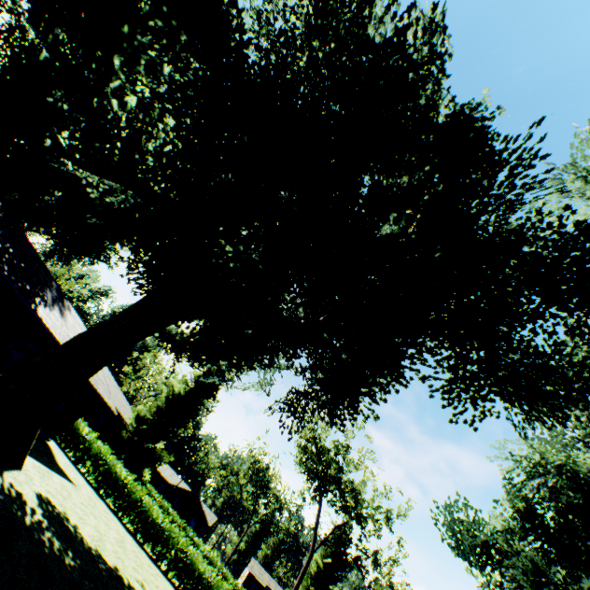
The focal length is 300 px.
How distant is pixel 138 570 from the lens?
13.9m

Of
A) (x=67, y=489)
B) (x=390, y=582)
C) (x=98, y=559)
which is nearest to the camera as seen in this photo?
(x=98, y=559)

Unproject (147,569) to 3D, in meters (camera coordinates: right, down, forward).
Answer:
(-7.66, 14.36, 15.55)

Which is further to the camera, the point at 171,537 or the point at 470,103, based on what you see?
the point at 171,537

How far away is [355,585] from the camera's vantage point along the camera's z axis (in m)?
75.4

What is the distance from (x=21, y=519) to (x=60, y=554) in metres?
1.50

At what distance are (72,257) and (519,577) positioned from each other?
46.6 metres

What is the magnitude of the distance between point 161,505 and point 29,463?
1424 inches

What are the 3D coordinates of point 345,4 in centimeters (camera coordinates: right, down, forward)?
(237, -1350, 1393)

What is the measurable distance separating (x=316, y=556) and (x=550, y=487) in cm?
3391

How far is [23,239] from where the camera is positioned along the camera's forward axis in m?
16.6

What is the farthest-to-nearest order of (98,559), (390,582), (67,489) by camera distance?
(390,582), (67,489), (98,559)

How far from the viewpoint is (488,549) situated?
2024cm

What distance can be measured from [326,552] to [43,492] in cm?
4285

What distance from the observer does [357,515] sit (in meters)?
35.0

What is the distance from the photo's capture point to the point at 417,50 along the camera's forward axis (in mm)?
12424

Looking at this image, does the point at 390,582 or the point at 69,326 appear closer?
the point at 69,326

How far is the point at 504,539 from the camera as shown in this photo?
19.2 m

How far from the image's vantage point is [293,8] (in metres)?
14.7

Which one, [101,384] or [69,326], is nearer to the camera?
[69,326]

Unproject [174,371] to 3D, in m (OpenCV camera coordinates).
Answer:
(-7.65, 4.84, 18.93)

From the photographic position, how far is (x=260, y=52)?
51.9 ft

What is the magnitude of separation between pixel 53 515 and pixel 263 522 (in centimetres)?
5750
